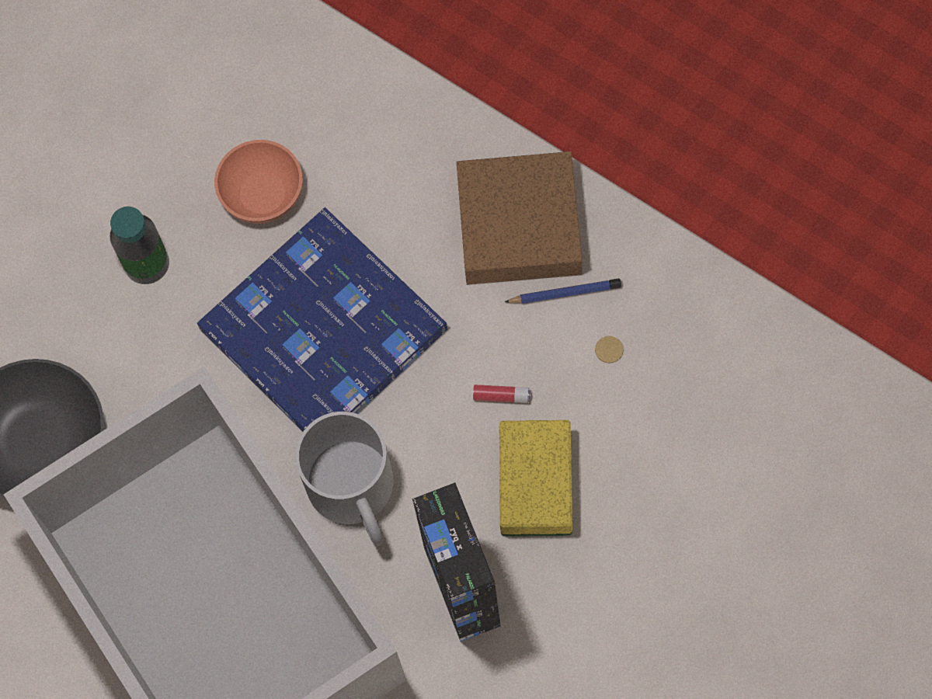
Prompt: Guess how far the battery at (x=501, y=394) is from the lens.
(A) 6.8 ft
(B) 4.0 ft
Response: (A) 6.8 ft

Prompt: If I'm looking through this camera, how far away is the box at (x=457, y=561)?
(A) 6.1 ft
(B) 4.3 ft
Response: (A) 6.1 ft

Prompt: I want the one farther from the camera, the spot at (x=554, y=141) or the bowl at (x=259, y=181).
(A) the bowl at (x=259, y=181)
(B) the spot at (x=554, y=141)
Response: (B) the spot at (x=554, y=141)

